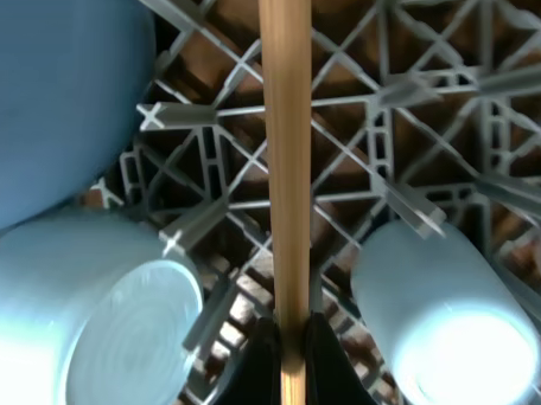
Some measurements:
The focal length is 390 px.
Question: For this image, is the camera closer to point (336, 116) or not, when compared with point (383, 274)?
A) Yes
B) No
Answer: B

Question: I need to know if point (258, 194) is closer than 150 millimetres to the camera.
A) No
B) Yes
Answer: A

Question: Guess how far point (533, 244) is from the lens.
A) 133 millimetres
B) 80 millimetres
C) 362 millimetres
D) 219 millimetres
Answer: D

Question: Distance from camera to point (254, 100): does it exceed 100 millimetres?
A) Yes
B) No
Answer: A

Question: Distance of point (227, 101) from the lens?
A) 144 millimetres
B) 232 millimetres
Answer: B

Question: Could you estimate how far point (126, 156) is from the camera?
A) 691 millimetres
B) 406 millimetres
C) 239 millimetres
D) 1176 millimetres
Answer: C

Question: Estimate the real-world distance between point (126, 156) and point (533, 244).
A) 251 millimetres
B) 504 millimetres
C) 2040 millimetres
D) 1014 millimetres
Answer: A

